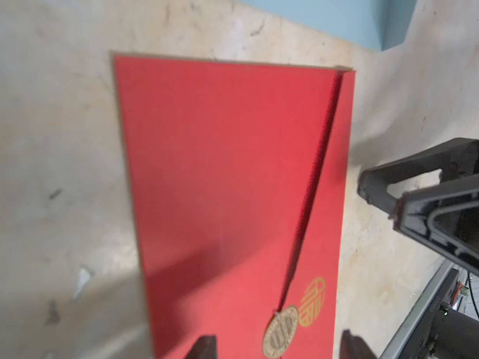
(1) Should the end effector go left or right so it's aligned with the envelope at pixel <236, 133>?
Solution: That's left.
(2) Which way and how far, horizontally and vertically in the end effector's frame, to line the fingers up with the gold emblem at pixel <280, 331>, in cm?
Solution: You'd move 0.4 centimetres to the right and 3.9 centimetres down.
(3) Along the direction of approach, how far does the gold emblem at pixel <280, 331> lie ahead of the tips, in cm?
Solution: About 3.4 centimetres, forward only.
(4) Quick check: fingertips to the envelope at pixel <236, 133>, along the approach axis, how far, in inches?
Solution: Something like 1.2 inches.
